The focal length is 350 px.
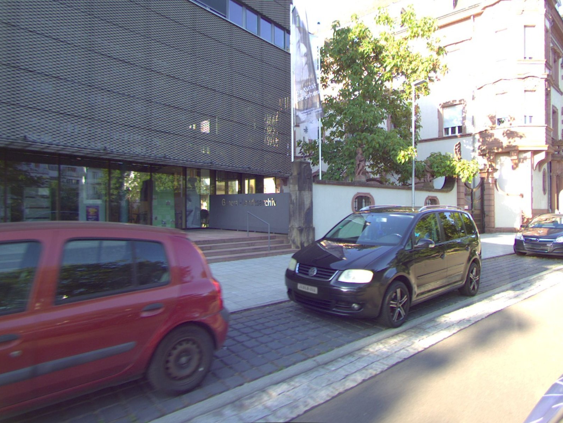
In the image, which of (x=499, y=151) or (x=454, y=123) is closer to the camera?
(x=499, y=151)

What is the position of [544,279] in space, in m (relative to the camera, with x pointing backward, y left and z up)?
(-7.89, -5.99, -1.48)

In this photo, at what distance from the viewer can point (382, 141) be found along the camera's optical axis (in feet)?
49.0

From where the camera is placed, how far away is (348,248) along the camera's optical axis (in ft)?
16.1

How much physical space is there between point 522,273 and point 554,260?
3.26 metres

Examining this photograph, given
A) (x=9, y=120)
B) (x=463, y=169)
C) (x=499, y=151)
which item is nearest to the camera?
(x=9, y=120)

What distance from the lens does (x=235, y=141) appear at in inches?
642

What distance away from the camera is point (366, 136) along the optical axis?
1540cm

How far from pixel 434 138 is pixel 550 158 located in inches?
292

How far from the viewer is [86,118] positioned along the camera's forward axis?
11.5 metres

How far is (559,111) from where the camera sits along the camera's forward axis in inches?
1077

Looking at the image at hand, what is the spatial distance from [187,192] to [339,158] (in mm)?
7342

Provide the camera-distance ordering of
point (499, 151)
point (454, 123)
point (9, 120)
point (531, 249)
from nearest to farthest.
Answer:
point (9, 120), point (531, 249), point (499, 151), point (454, 123)

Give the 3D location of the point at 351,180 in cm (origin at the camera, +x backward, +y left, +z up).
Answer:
(-1369, -277, 118)

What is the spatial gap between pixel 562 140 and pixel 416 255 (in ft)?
93.7

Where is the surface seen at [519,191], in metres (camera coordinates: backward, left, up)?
(-22.38, -15.37, 1.23)

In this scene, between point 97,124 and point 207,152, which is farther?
point 207,152

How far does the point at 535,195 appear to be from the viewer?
74.4ft

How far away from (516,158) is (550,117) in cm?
378

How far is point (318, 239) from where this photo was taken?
223 inches

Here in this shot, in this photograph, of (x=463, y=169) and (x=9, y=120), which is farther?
(x=463, y=169)

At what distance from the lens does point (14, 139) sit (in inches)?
359

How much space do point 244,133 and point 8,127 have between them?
9.03 metres
